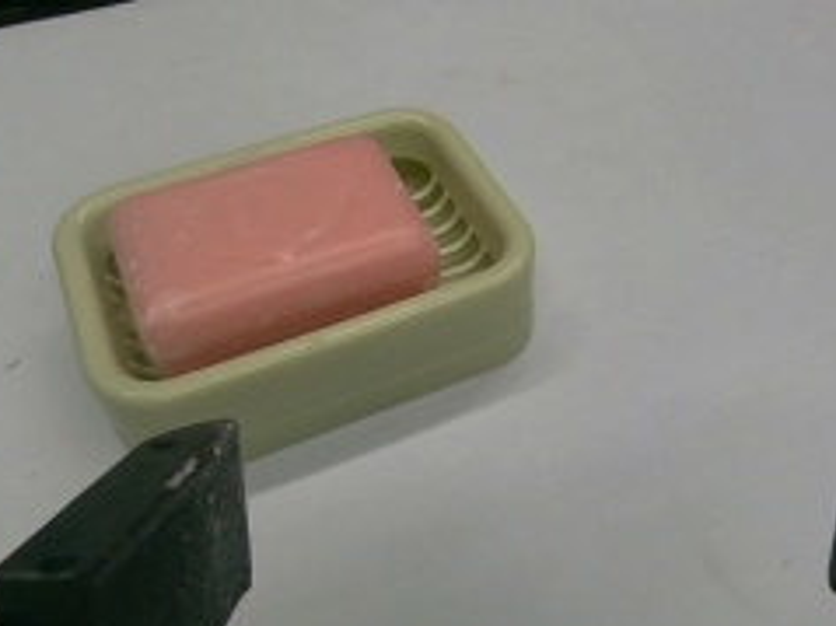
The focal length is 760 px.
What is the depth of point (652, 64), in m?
0.310
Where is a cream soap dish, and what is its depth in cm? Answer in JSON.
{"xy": [501, 278], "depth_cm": 20.0}
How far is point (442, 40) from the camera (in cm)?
31.8
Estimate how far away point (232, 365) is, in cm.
18.3
